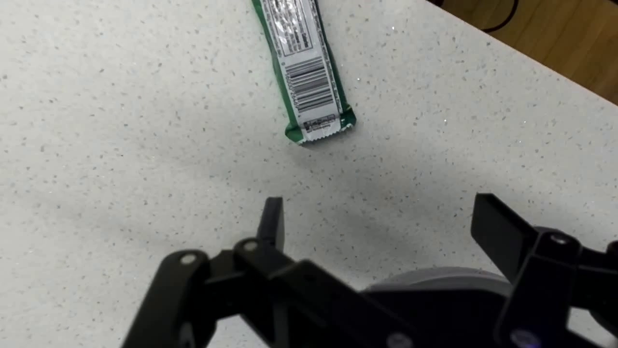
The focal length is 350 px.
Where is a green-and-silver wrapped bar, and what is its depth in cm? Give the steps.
Pixel: (309, 77)
Edge pixels: (274, 72), (332, 58)
Size in pixels = sqrt((332 - 274)^2 + (72 - 58)^2) = 60 px
Physical size: about 3.9 cm
Depth = focal length * physical size / size in pixels = 350 * 3.9 / 60 = 22.8 cm
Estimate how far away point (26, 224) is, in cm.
27.5
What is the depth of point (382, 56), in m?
0.252
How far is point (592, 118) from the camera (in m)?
0.281
